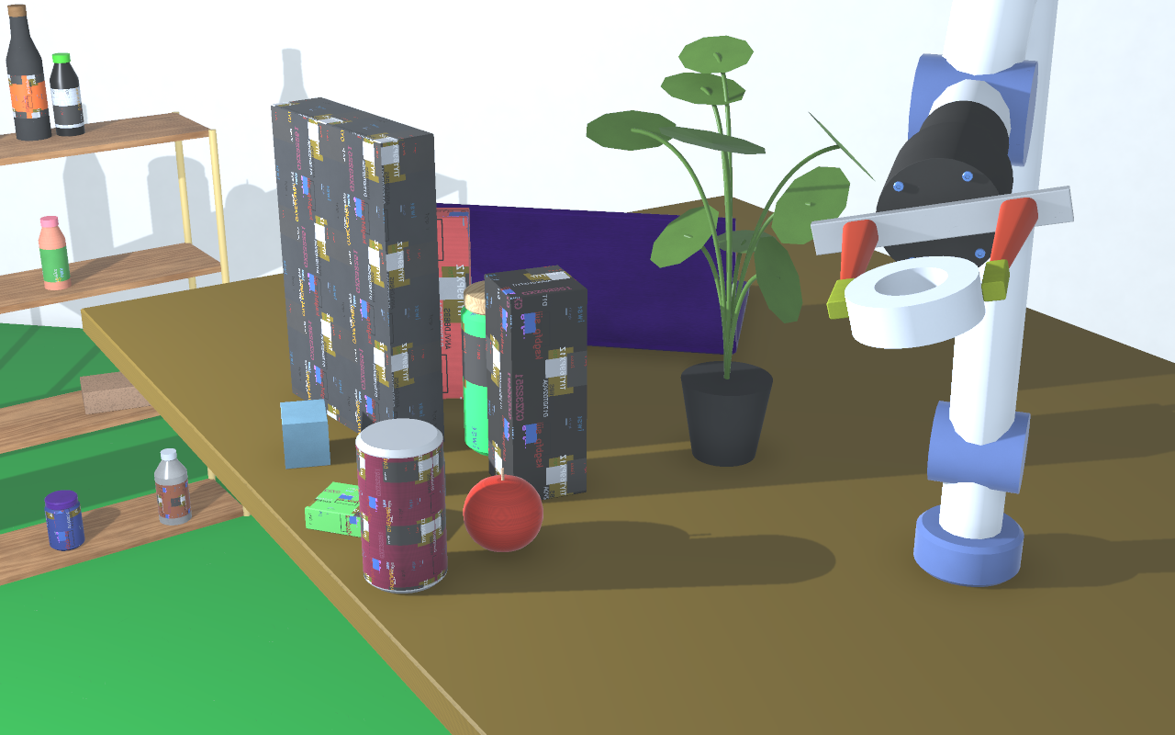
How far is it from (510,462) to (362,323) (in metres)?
0.205

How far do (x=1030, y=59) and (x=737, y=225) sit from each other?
112.4 centimetres

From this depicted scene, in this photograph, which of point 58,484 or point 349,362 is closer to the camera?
point 349,362

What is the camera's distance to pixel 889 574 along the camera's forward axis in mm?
1190

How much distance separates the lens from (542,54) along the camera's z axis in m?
3.554

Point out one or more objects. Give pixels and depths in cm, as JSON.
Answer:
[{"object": "can", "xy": [402, 504], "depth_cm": 112.8}]

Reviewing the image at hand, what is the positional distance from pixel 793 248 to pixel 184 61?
2.219m

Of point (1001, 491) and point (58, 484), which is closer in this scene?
point (1001, 491)

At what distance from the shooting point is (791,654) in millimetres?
1083

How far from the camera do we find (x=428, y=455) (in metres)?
1.123

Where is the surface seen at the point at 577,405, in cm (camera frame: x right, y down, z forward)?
(-0.8, 3.3, 128.7)

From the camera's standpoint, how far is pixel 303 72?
12.030 ft

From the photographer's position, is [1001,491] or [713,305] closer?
[1001,491]

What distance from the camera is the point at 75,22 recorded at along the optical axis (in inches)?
146.29

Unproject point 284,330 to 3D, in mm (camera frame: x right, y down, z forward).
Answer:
(-342, -42, 1694)

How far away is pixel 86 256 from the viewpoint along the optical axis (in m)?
3.951

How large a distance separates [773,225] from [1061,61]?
2.365 meters

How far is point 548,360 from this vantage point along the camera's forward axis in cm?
126.1
